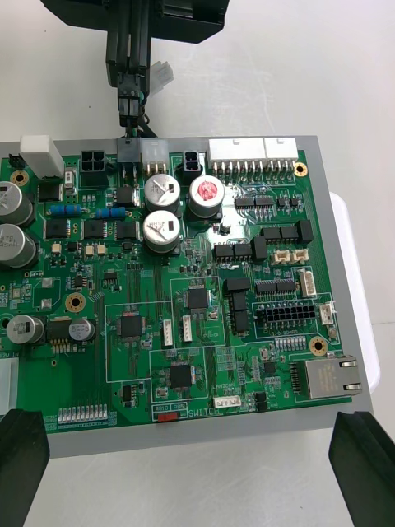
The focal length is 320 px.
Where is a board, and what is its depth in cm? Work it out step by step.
Pixel: (178, 333)
Edges: (168, 157), (183, 419)
Size in the image = sqrt((183 - 168)^2 + (419 - 157)^2) = 262 px
Actual size: about 13.1 cm
Distance = focal length * actual size / size in the image = 320 * 13.1 / 262 = 16.0 cm
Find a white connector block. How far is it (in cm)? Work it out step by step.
Pixel: (41, 156)
Edges: (22, 156), (61, 156)
Size in the image = 61 - 22 = 39 px
Actual size: about 1.9 cm
Distance = focal length * actual size / size in the image = 320 * 1.9 / 39 = 15.6 cm
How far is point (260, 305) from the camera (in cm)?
16.4
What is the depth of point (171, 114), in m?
0.373
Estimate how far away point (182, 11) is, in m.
0.208
